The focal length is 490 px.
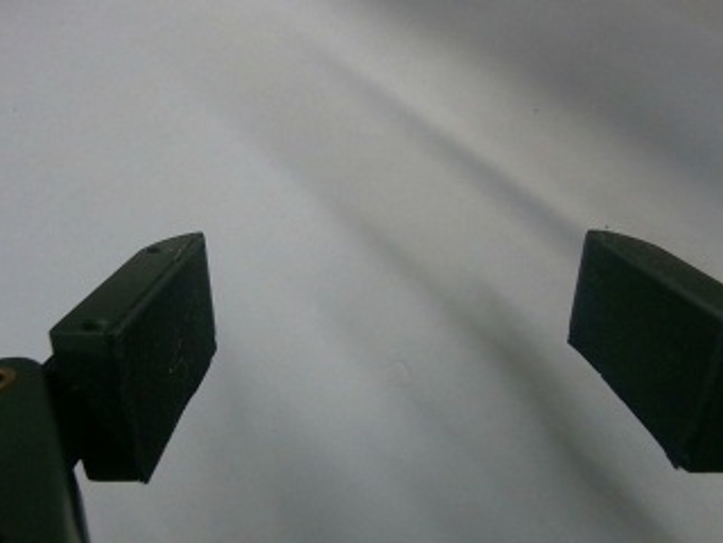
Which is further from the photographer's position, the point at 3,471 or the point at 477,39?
the point at 477,39

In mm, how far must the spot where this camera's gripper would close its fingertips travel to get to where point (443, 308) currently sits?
28

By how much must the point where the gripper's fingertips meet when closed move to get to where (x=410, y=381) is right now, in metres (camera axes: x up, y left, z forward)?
(-0.023, -0.005, 0.018)

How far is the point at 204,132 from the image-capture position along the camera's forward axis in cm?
17.9

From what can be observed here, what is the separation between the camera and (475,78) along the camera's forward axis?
16.3 cm

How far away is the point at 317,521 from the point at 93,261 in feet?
0.376

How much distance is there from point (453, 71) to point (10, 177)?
175 millimetres

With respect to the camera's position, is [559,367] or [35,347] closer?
[559,367]

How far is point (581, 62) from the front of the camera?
0.514 ft

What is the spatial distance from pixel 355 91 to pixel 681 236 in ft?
0.360

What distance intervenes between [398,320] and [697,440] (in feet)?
0.251

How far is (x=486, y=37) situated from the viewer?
0.168m

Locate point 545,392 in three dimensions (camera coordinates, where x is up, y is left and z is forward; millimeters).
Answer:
(-30, -46, 123)

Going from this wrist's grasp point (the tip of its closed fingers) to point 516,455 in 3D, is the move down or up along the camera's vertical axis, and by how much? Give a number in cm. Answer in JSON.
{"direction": "down", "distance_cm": 3.8}

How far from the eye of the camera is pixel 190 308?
0.288 ft

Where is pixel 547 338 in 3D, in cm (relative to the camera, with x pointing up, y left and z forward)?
(-1.7, -4.8, 12.7)

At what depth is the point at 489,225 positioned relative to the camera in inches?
5.60

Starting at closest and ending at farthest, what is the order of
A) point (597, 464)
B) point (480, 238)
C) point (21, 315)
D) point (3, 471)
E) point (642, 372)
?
point (3, 471) < point (642, 372) < point (597, 464) < point (480, 238) < point (21, 315)

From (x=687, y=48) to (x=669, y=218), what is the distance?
59 millimetres

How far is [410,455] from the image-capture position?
0.123 metres

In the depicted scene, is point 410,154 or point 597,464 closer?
point 597,464

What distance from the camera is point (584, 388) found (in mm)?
121

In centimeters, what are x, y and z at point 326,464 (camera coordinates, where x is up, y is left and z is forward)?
(-5.0, 0.9, 12.7)

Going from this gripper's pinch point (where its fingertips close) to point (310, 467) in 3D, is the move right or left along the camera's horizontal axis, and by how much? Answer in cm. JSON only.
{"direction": "left", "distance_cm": 2.1}

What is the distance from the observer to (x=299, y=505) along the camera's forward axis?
125 millimetres

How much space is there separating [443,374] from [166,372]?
74 mm

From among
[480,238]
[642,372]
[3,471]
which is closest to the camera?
[3,471]
